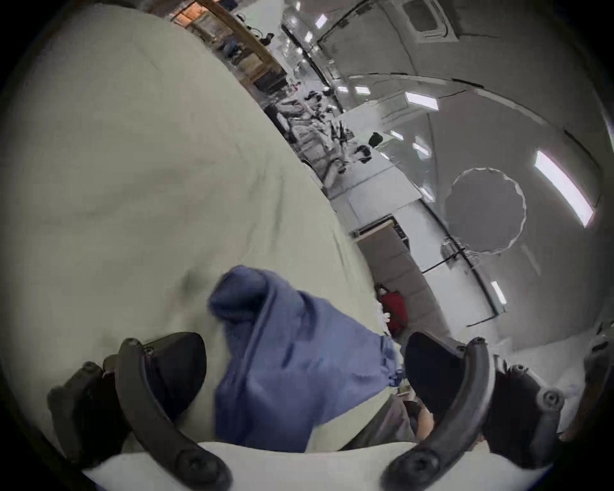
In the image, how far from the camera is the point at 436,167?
20.534ft

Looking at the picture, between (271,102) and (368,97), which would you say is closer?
(271,102)

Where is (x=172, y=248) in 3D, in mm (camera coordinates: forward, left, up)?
(95, 85, -2)

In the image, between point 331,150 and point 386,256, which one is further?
point 331,150

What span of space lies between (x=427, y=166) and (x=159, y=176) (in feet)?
31.296

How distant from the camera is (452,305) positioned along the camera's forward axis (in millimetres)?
4691

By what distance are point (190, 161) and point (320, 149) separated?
4529mm

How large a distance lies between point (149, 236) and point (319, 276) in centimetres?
27.4

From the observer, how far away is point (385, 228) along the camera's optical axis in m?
1.437

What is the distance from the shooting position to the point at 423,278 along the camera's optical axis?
103.5cm

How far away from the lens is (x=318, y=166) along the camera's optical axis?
14.170ft

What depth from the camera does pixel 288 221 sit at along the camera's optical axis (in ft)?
1.025

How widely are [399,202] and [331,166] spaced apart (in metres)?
1.331

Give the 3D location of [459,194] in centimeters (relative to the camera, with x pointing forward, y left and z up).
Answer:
(128.2, -143.9, 48.7)

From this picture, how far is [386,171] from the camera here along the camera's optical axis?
10.671 feet

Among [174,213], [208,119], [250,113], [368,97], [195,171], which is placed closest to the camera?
[174,213]

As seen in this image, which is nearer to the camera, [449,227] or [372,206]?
[449,227]

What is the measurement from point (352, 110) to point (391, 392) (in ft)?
21.393

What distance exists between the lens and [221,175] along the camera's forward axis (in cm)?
18.2

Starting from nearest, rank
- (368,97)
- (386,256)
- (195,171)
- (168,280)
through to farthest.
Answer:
1. (168,280)
2. (195,171)
3. (386,256)
4. (368,97)

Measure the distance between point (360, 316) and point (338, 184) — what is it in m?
3.661

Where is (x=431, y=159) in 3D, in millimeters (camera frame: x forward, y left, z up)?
(6215, -5479, 3821)

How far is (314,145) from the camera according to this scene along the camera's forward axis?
3.909m
